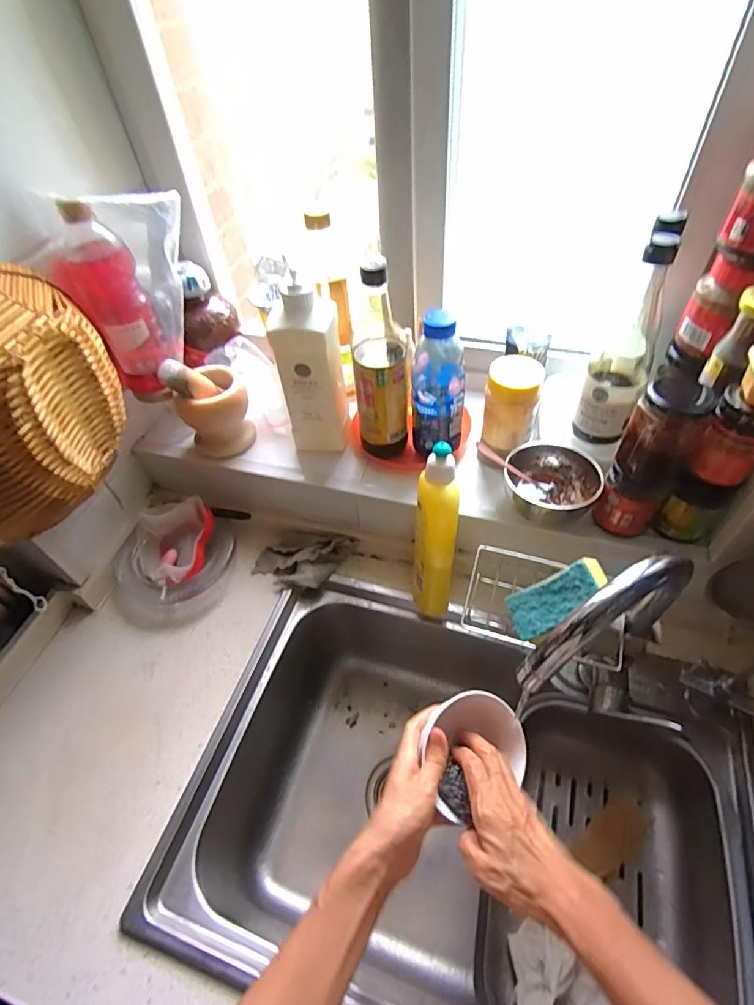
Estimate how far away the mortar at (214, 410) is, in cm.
74.4
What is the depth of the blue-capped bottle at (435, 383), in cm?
66.9
